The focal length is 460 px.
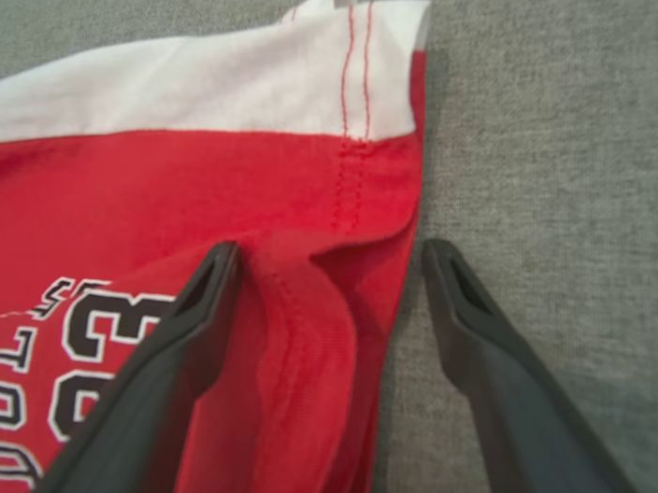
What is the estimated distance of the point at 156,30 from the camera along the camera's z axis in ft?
0.461

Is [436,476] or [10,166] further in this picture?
[10,166]

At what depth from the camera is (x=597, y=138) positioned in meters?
0.084

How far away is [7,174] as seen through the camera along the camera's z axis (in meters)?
0.146

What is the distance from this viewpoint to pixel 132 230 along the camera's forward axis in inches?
4.81

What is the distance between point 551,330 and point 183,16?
13.2 cm

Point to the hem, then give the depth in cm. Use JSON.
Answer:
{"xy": [414, 161], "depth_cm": 9.5}

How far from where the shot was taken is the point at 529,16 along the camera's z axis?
3.71 inches

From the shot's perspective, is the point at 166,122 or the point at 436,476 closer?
the point at 436,476

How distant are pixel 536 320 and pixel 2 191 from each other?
160 mm

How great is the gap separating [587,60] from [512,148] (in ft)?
0.073

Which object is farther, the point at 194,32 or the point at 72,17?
the point at 72,17

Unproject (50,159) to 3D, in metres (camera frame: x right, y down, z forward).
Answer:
(-0.088, -0.028, 0.140)

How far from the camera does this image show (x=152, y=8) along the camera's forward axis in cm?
14.5

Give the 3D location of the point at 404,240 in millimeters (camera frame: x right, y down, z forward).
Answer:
(15, -1, 93)

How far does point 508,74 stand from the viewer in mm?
93

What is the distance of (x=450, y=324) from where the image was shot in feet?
0.256

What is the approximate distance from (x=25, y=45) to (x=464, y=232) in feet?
0.616
